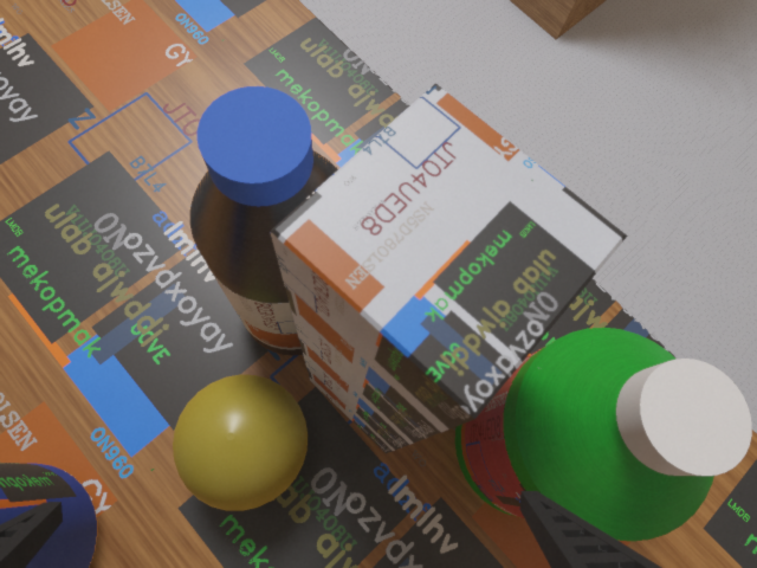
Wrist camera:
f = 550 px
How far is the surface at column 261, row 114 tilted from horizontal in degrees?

Around 0 deg

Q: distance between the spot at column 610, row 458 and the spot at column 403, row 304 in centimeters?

Around 10 cm

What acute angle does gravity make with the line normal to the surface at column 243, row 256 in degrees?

Around 64 deg

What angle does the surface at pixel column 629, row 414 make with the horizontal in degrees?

Around 90 deg

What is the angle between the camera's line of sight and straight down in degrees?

Around 19 deg

